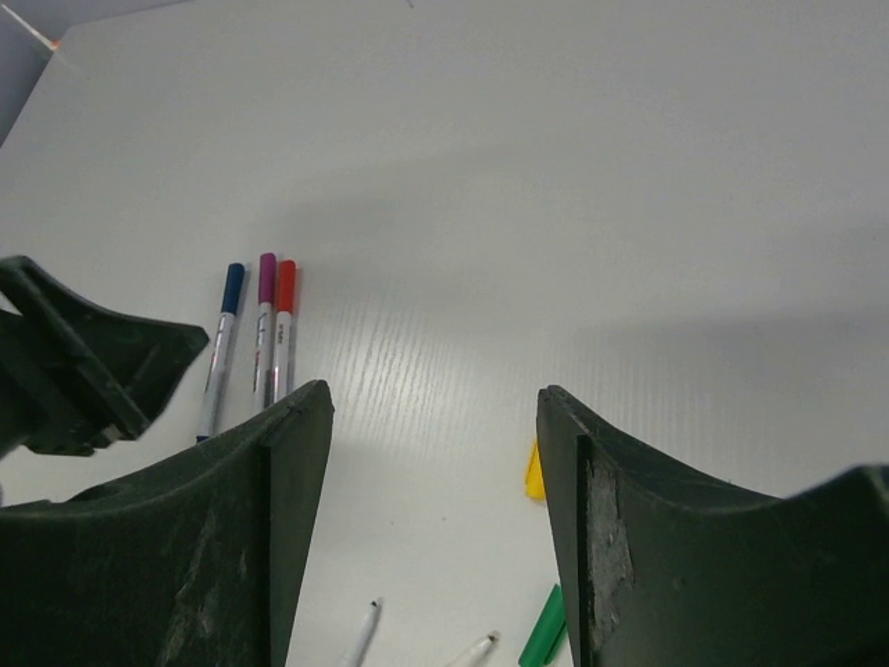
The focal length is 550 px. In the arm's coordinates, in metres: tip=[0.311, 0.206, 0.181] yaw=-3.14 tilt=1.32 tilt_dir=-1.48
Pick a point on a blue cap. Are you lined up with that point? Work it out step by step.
Blue cap: at (236, 270)
Spot straight below the gripper: (551, 483)
Gap right in the image ≈ -0.226 m
Gap up in the image ≈ 0.166 m
Image right, in the arm's axes = (cos(yaw), sin(yaw)) = (cos(-3.14), sin(-3.14)) = (-1.000, -0.002)
Image up, in the arm's axes = (-sin(yaw), cos(yaw)) = (0.002, -1.000)
Move = gap right × image right + gap up × image up = -0.226 × (-1.000, -0.002) + 0.166 × (0.002, -1.000) = (0.226, -0.166) m
Target = tip + move = (0.311, 0.206) + (0.226, -0.166) = (0.537, 0.040) m
Distance to move = √(0.226² + (-0.166)²) = 0.280 m
Lined up (within 0.02 m)? 0.280 ≥ 0.02, so no
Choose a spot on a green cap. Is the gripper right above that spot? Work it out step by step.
Green cap: at (550, 628)
Spot straight below the gripper: (551, 483)
Gap right in the image ≈ -0.003 m
Gap up in the image ≈ -0.070 m
Image right, in the arm's axes = (cos(yaw), sin(yaw)) = (cos(-3.14), sin(-3.14)) = (-1.000, -0.002)
Image up, in the arm's axes = (-sin(yaw), cos(yaw)) = (0.002, -1.000)
Move = gap right × image right + gap up × image up = -0.003 × (-1.000, -0.002) + (-0.070) × (0.002, -1.000) = (0.003, 0.070) m
Target = tip + move = (0.311, 0.206) + (0.003, 0.070) = (0.314, 0.276) m
Distance to move = √(0.003² + 0.070²) = 0.070 m
Lined up (within 0.02 m)? 0.070 ≥ 0.02, so no
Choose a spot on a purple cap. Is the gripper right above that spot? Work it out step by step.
Purple cap: at (267, 263)
Spot straight below the gripper: (551, 483)
Gap right in the image ≈ -0.197 m
Gap up in the image ≈ 0.166 m
Image right, in the arm's axes = (cos(yaw), sin(yaw)) = (cos(-3.14), sin(-3.14)) = (-1.000, -0.002)
Image up, in the arm's axes = (-sin(yaw), cos(yaw)) = (0.002, -1.000)
Move = gap right × image right + gap up × image up = -0.197 × (-1.000, -0.002) + 0.166 × (0.002, -1.000) = (0.197, -0.166) m
Target = tip + move = (0.311, 0.206) + (0.197, -0.166) = (0.508, 0.040) m
Distance to move = √(0.197² + (-0.166)²) = 0.258 m
Lined up (within 0.02 m)? 0.258 ≥ 0.02, so no
